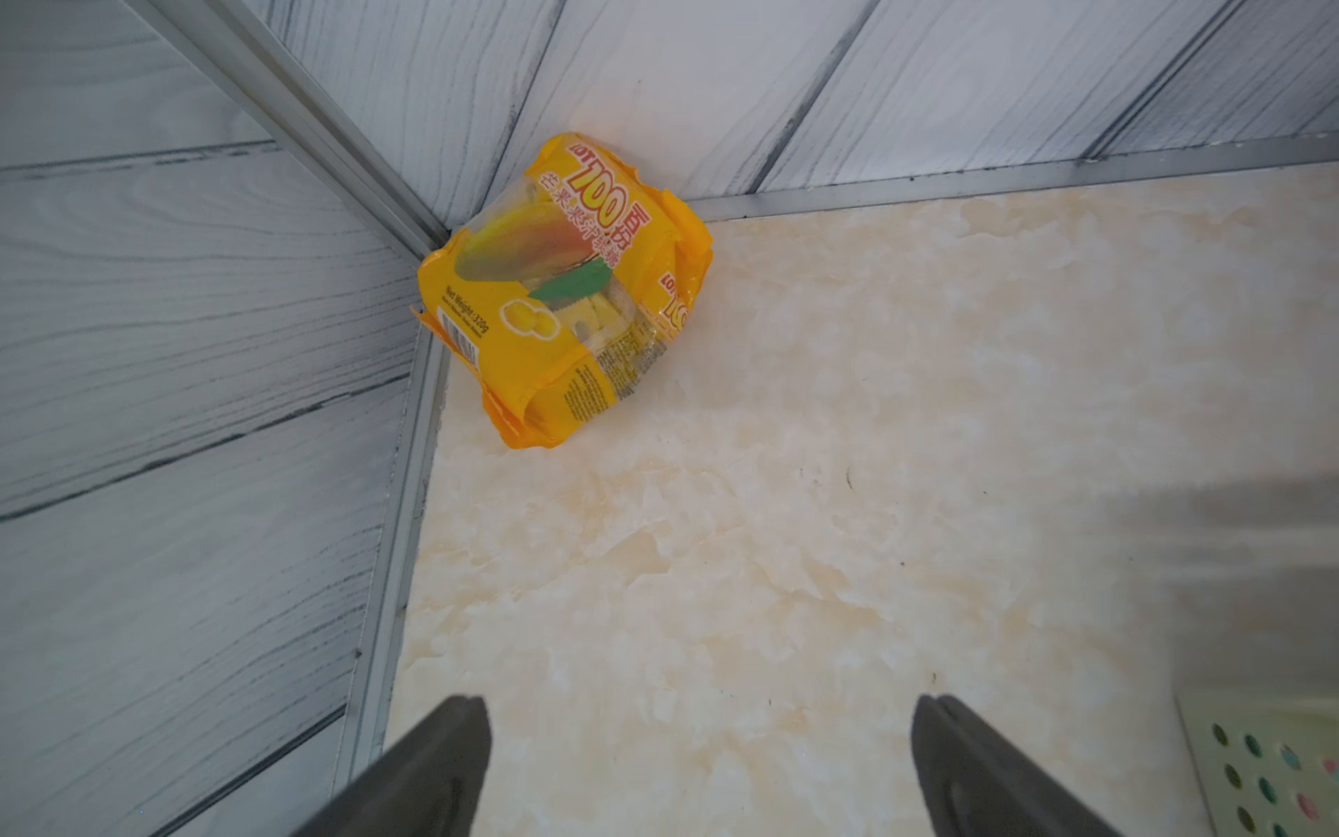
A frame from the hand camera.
What's the depth of the yellow bag seen at (560, 289) in this frame, in centimeters?
28.6
How wide must the gripper open to fit around the yellow bag seen at (560, 289), in centimeters?
15.7
